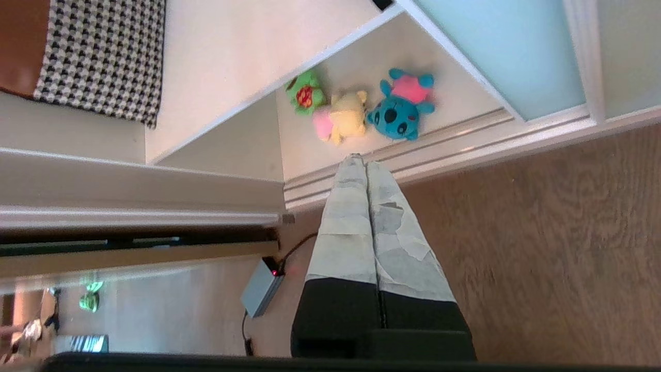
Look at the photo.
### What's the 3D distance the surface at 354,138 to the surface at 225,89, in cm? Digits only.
46.1

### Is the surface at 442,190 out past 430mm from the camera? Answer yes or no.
Yes

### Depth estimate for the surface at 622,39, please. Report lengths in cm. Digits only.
36.4

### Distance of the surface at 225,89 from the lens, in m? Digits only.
0.628

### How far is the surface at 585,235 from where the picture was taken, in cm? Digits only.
70.1

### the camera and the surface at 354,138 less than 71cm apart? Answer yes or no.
No

